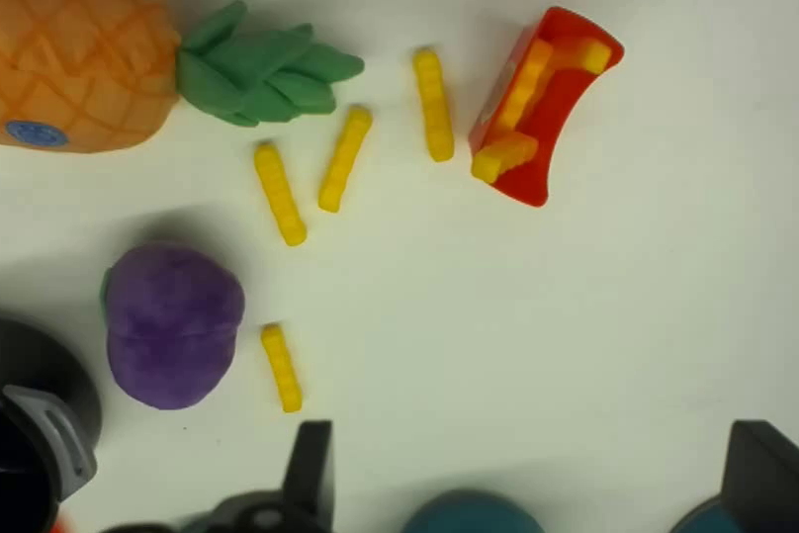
Coming at the toy pineapple from the same side as the lone fry: is that the left or right in the camera image?
right
If you extend the line from the yellow toy fries through the toy pineapple beyond the toy pineapple, does it keep heading left or right horizontally?
left
Assuming x increases rightward, does the purple plush toy have a smaller x-coordinate than the image's centre pixel?
yes
If the lone fry gets picked up only if it is not farther from the camera than the toy pineapple, does the lone fry get picked up?
no
Measuring each object's horizontal distance from the right edge of the image, which is closer, the purple plush toy or the yellow toy fries?
the yellow toy fries
If you swept your eyes down from the top edge of the picture, which of the lone fry or the toy pineapple would you come to first?
the toy pineapple
